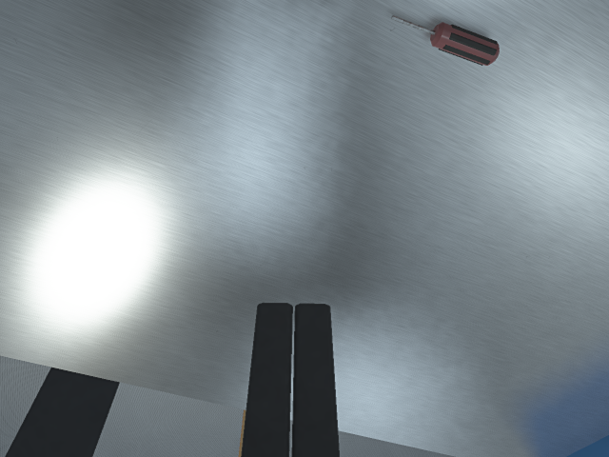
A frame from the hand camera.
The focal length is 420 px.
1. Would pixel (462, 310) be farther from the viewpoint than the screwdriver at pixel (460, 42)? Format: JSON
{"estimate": true}
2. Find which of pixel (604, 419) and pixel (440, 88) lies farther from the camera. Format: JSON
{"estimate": "pixel (604, 419)"}
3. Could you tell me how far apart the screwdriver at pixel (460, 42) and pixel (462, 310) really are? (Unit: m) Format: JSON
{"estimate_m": 0.369}
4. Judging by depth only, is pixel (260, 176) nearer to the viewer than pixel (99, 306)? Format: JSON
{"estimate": true}
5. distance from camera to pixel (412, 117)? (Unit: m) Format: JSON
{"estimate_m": 0.405}
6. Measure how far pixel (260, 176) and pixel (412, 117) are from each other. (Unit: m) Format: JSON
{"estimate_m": 0.163}
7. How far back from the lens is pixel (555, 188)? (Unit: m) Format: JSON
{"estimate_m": 0.456}
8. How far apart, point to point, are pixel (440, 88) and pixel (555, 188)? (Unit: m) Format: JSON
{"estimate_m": 0.182}
